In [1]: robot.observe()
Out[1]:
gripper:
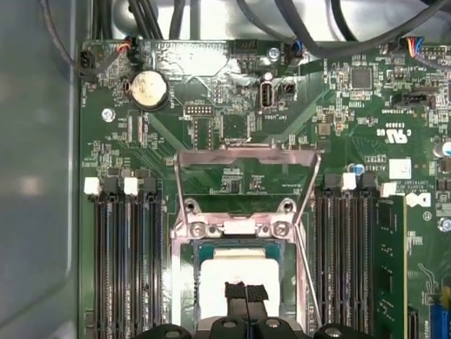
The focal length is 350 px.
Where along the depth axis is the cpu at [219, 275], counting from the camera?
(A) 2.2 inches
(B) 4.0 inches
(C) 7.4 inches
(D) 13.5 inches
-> (C)
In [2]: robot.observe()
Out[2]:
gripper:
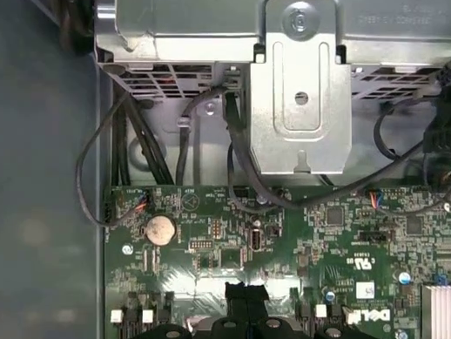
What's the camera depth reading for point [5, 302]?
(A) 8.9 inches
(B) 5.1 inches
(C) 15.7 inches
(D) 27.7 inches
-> (B)
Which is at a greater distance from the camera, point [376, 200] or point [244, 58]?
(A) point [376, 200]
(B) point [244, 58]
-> (A)
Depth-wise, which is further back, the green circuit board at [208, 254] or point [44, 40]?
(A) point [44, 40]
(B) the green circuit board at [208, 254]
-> (B)
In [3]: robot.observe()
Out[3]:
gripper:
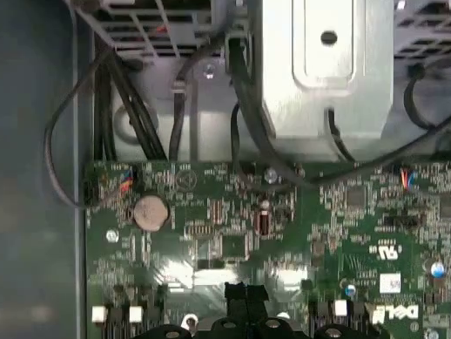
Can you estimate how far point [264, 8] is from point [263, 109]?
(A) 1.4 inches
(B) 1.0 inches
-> (A)
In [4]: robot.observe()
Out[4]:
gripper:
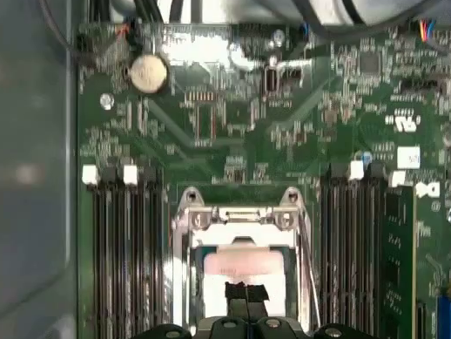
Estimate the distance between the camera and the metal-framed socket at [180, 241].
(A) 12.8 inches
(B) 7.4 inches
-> (B)
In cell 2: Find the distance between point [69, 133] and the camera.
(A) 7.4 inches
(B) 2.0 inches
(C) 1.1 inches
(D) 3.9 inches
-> (A)
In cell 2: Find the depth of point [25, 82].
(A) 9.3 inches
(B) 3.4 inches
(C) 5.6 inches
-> (C)
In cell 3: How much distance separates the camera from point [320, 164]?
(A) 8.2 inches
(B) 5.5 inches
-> (A)
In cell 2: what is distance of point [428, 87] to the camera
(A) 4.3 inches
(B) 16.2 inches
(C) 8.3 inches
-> (C)
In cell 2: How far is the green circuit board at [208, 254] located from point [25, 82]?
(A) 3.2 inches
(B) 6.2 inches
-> (B)
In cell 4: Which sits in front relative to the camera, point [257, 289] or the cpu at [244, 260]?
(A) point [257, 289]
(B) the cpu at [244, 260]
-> (A)
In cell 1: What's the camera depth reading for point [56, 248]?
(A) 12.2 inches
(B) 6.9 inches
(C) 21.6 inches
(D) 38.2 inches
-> (B)
